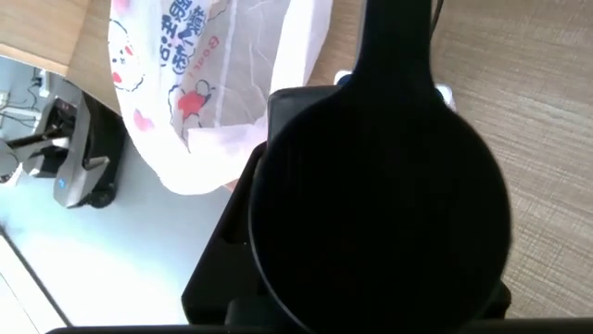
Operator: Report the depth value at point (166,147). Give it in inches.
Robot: It's roughly 13.8 inches from the lens.
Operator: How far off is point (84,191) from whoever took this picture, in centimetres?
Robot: Close to 146.7 centimetres.
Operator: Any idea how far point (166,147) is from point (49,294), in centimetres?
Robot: Straight line: 219.9 centimetres.
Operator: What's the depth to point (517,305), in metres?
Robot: It's 0.242 metres away.
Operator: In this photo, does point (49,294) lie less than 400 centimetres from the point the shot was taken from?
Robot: Yep.
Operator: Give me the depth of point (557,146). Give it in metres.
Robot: Its depth is about 0.237 metres.
